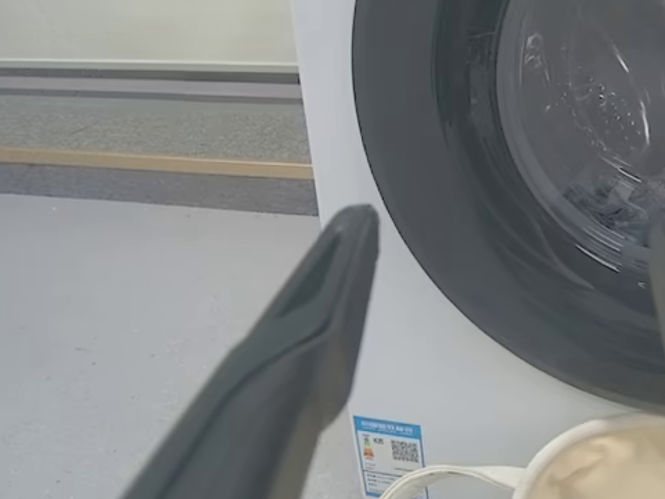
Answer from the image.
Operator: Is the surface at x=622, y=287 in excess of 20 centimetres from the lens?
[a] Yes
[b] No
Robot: a
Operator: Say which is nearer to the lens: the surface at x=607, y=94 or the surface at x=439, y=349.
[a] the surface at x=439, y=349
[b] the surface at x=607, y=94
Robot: b
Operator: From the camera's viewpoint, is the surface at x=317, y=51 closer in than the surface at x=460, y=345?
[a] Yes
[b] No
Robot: a
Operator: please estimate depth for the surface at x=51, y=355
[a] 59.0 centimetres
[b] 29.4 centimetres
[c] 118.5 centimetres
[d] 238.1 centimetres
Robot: c
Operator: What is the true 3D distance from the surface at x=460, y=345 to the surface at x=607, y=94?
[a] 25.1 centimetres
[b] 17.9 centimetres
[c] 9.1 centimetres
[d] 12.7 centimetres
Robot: a
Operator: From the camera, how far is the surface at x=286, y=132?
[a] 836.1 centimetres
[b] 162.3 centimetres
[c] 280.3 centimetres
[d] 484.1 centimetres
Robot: b
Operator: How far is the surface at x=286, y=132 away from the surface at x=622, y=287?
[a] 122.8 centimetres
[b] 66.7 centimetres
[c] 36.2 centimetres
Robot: a
